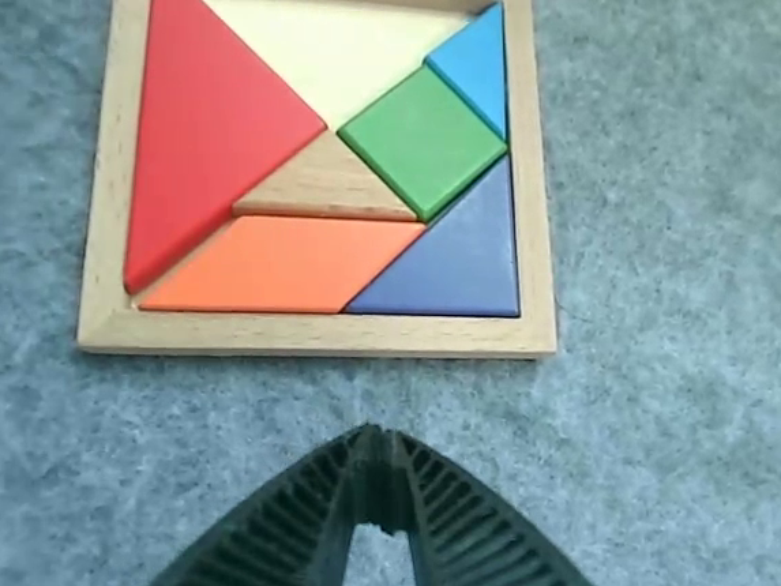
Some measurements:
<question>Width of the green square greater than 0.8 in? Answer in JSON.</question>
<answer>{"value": true}</answer>
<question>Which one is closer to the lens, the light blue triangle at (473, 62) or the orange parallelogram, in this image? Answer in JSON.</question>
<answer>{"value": "orange parallelogram"}</answer>
